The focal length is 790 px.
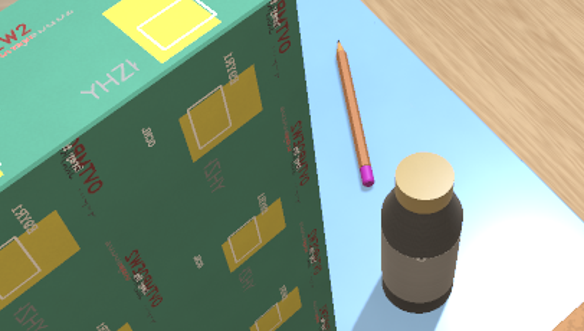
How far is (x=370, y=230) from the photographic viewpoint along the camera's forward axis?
521 millimetres

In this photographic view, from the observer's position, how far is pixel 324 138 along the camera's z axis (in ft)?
1.869

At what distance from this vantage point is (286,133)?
26.8 cm

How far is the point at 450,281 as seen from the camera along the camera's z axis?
468 mm

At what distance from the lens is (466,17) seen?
184.8cm

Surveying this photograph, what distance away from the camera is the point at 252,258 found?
302 mm

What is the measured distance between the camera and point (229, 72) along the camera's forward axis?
0.749 ft
